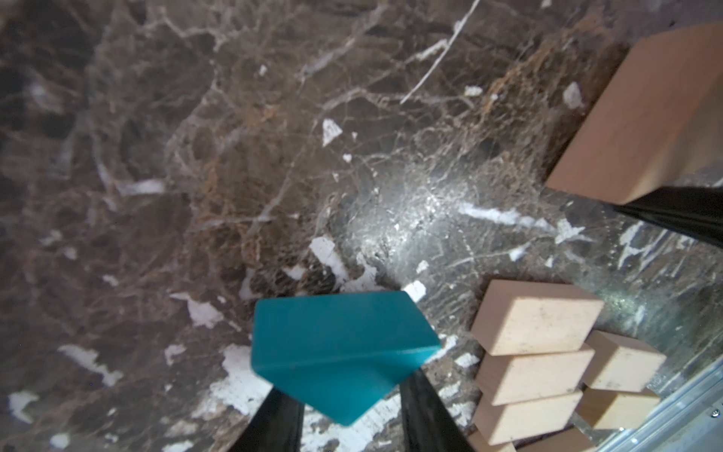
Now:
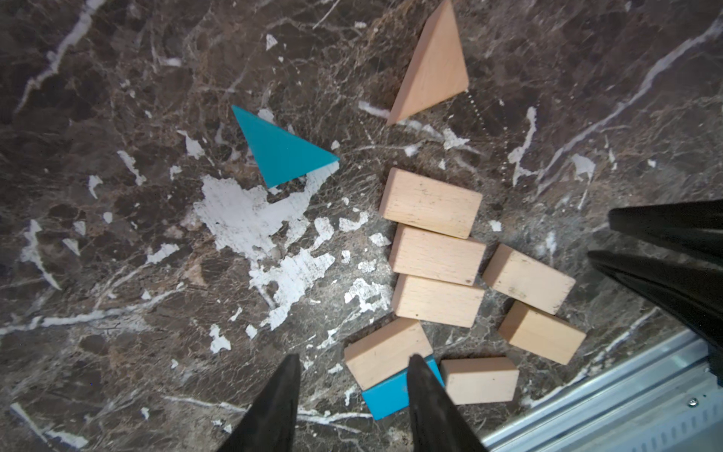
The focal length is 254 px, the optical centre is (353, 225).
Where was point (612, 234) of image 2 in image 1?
[694, 292]
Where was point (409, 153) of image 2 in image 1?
[514, 256]
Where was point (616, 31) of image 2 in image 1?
out of view
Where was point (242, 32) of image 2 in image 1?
[280, 121]
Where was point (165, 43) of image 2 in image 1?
[126, 155]
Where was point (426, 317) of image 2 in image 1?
[520, 435]
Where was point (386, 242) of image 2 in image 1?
[474, 360]
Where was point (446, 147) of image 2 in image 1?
[558, 241]
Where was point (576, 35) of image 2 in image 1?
out of view
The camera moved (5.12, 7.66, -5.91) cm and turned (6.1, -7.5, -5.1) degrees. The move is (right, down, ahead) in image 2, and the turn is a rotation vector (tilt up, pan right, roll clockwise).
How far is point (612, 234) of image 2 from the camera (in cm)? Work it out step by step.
Match in image 1: (694, 292)
Lens distortion: small
Without the rotation = (694, 292) rotated by (-6.1, 7.5, 5.1) degrees = (818, 382)
Shift in x = 818 − 612 = 206 px
Pixels from centre = 818 − 353 = 465 px
Depth = (focal length × move right − pixels from centre × move ahead) ÷ shift = (254 × 5.12 − 465 × (-5.91)) ÷ 206 = (1300.48 − (-2748.15)) ÷ 206 = 4048.63 ÷ 206 = 19.7 cm
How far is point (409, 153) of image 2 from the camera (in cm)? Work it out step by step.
Match in image 1: (514, 256)
Lens distortion: small
Without the rotation = (514, 256) rotated by (-6.1, 7.5, 5.1) degrees = (565, 306)
Shift in x = 565 − 409 = 156 px
Pixels from centre = 565 − 353 = 212 px
Depth = (focal length × move right − pixels from centre × move ahead) ÷ shift = (254 × 5.12 − 212 × (-5.91)) ÷ 156 = (1300.48 − (-1252.92)) ÷ 156 = 2553.4 ÷ 156 = 16.4 cm
